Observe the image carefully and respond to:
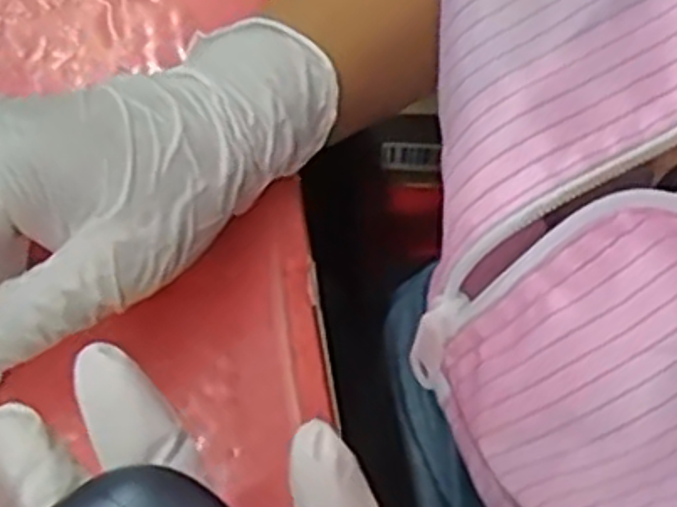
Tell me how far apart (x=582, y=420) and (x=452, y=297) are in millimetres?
44

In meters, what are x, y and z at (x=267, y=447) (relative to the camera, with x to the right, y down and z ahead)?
(-0.021, 0.058, 0.302)

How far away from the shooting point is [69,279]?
0.854 ft

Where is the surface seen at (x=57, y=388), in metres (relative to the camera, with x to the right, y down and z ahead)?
(-0.085, 0.040, 0.301)

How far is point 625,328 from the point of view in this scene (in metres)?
0.194

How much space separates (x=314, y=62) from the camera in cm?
30.8

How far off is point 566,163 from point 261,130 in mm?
108

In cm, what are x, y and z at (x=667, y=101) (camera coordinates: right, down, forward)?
(7.4, -3.4, 21.9)

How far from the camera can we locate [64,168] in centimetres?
26.3

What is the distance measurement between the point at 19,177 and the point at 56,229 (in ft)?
0.057

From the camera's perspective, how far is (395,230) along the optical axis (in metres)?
0.663

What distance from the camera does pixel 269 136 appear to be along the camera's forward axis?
298mm

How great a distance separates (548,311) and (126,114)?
0.448ft

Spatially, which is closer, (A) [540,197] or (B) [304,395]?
(A) [540,197]

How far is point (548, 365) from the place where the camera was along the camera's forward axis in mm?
207

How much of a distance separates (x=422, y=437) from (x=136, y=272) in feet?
0.683

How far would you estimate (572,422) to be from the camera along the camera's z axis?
0.675 feet

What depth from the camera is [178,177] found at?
27.4 cm
